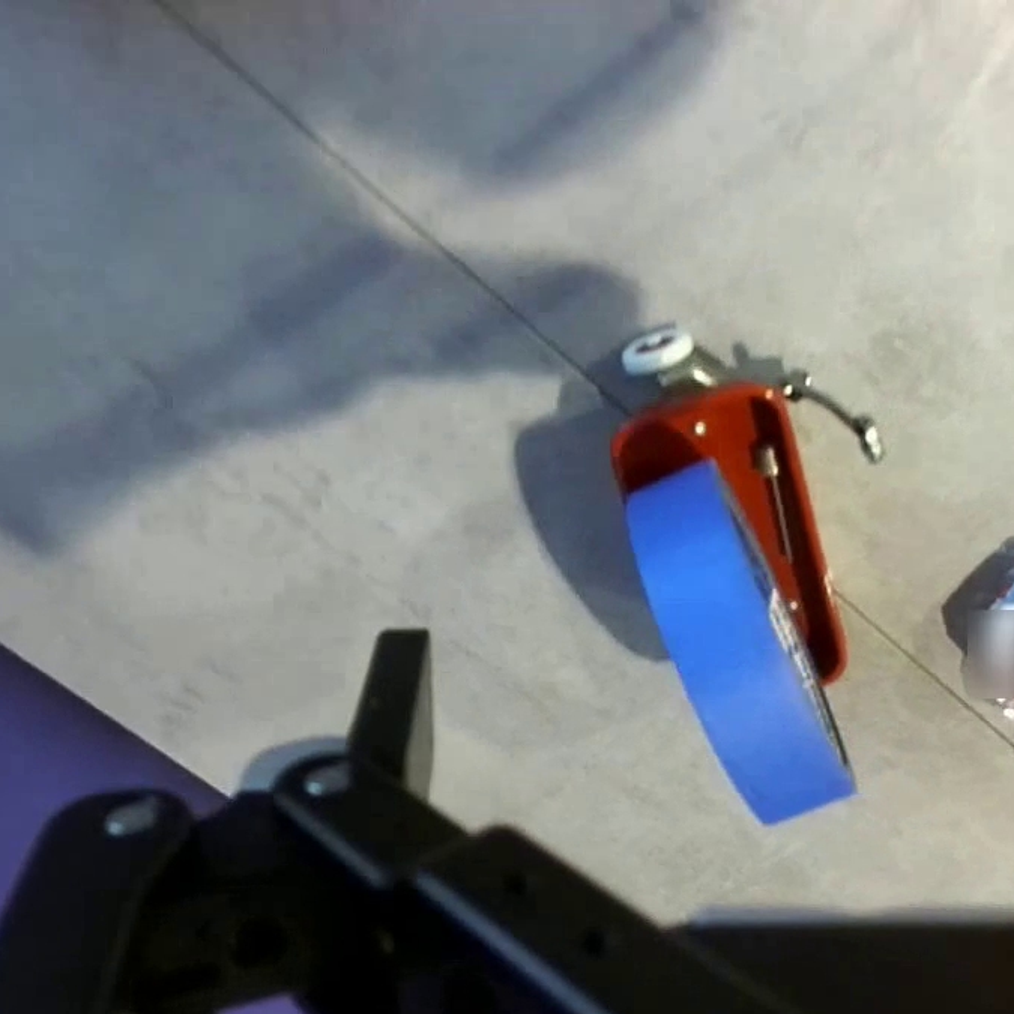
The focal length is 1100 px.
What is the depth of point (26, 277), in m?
0.343
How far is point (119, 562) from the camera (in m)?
0.387
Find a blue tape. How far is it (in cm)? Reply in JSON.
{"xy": [736, 651], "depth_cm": 24.9}
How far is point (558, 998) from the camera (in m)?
0.079
